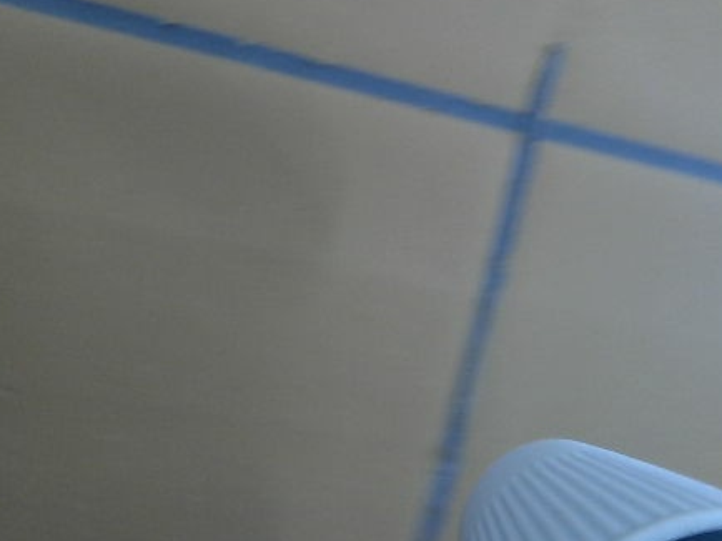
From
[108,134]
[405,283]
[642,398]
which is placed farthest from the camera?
[642,398]

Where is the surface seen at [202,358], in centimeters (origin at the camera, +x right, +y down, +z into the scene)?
(-6.8, 3.8, 34.2)

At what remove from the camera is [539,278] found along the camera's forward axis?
357mm

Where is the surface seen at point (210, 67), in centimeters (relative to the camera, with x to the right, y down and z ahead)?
(-6.2, -8.4, 32.7)

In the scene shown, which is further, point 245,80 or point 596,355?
point 596,355

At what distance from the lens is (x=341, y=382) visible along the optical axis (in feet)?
1.152

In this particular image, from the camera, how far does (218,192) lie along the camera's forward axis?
334 millimetres

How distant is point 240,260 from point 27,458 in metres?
0.121

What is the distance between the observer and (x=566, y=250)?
14.07 inches

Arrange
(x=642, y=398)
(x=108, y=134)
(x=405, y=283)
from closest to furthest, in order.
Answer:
(x=108, y=134)
(x=405, y=283)
(x=642, y=398)

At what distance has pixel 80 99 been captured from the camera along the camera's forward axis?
1.058 feet

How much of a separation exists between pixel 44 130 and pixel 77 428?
0.124 meters

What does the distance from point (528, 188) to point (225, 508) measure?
19.8cm

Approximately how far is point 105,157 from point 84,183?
0.014m

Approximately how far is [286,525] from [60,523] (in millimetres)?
95

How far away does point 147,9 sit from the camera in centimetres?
32.1

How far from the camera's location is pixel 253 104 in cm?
33.1

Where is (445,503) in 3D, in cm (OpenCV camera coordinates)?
(4.0, 11.0, 36.4)

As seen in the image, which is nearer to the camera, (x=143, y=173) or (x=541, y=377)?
(x=143, y=173)

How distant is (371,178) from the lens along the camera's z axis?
341 mm

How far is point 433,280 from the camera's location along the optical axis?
351mm

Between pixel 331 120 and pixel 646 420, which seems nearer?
pixel 331 120

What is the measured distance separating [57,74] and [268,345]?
0.140 m
